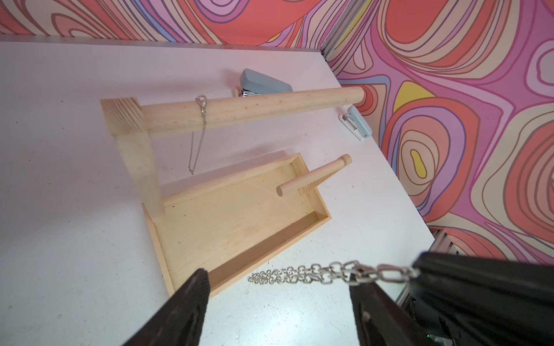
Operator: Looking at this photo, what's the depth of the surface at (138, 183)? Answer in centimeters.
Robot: 14.8cm
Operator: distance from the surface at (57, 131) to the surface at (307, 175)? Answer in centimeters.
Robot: 37.5cm
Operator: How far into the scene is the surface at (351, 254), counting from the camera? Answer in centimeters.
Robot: 43.5cm
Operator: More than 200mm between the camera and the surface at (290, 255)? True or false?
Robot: True
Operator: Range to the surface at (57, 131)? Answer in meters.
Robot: 0.287m
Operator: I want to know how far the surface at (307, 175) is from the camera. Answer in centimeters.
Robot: 27.3cm
